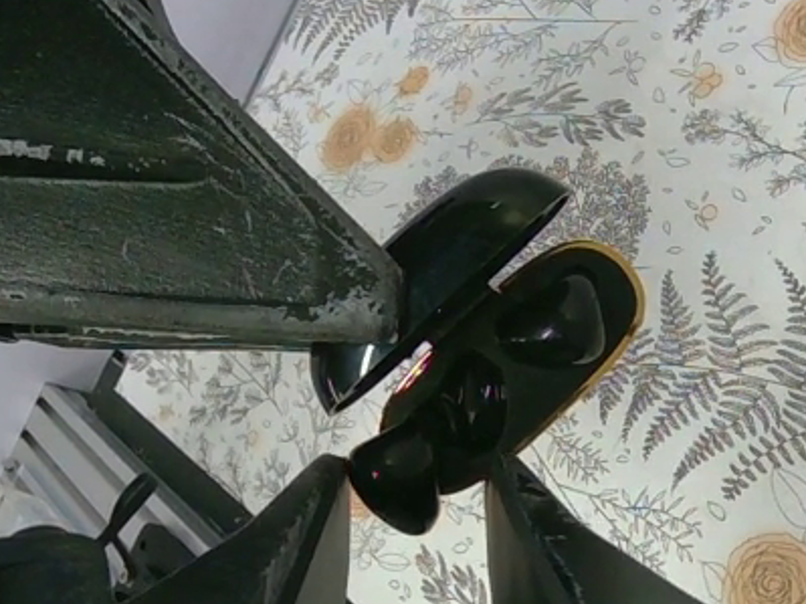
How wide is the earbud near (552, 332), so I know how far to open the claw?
0.7 in
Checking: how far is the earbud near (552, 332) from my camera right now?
5.7 in
